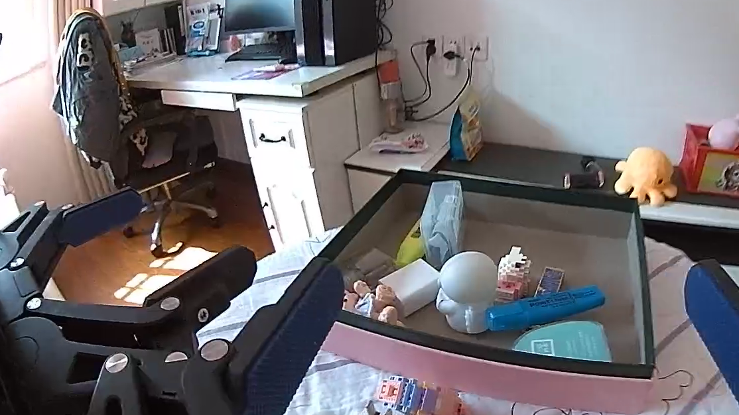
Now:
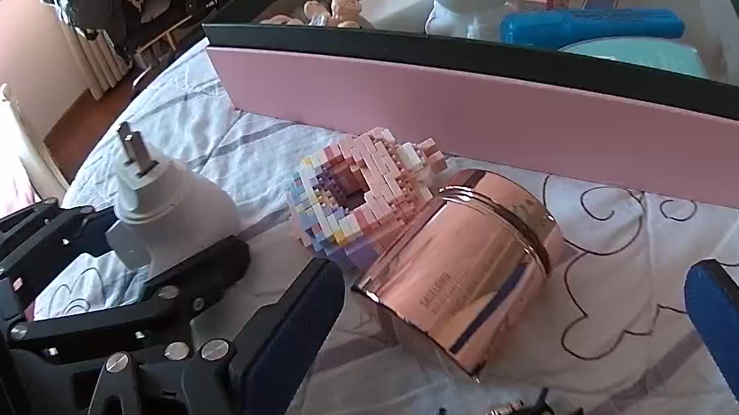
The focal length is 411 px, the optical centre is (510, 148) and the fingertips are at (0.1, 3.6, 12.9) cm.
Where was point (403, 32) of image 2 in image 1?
[425, 323]
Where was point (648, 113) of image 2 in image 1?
[569, 378]
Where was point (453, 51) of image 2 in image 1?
[457, 346]
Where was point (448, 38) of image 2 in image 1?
[453, 330]
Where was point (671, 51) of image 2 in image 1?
[587, 330]
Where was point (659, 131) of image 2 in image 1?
[575, 384]
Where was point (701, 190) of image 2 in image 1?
[604, 408]
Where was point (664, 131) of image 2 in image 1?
[578, 384]
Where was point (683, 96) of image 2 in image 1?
[589, 369]
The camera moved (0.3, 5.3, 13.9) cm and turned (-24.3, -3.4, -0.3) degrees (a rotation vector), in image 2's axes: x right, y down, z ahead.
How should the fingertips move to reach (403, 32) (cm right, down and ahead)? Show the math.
In image 1: (425, 323)
Lens distortion: too large to triangulate
Depth by eye ≈ 14.4 cm
Right of the camera ≈ -4.0 cm
Down from the camera ≈ -4.3 cm
Offset = (right, down, depth) - fingertips = (-4.0, -4.3, 14.4) - (0.1, 3.6, 12.9) = (-4.1, -7.9, 1.5) cm
Between the fingers? no
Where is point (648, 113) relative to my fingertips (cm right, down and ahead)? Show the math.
In image 1: (569, 378)
Lens distortion: too large to triangulate
Depth by eye ≈ 13.7 cm
Right of the camera ≈ 4.8 cm
Down from the camera ≈ -1.2 cm
Offset = (right, down, depth) - fingertips = (4.8, -1.2, 13.7) - (0.1, 3.6, 12.9) = (4.7, -4.8, 0.8) cm
Between the fingers? no
